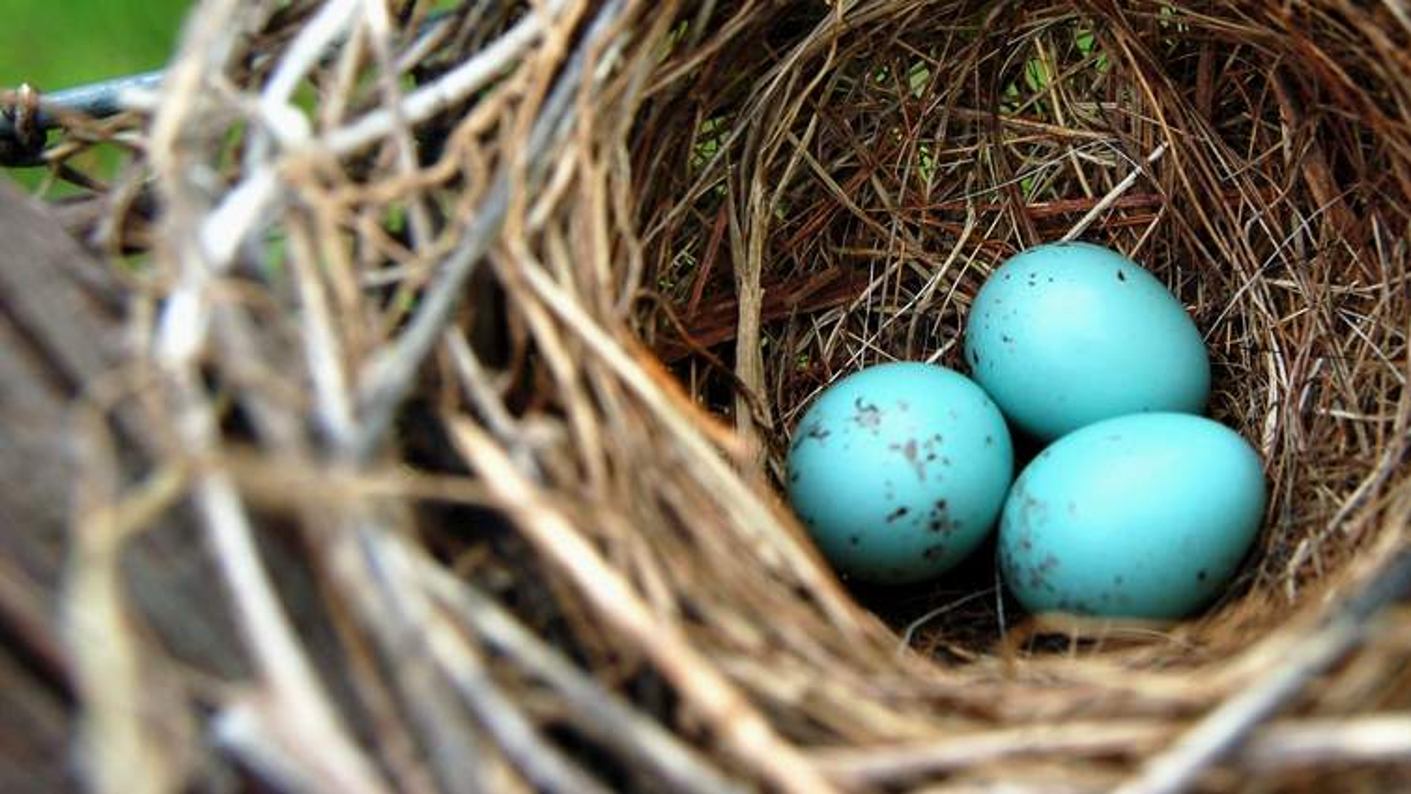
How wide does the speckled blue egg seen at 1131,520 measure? 19mm
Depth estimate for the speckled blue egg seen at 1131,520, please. 218mm
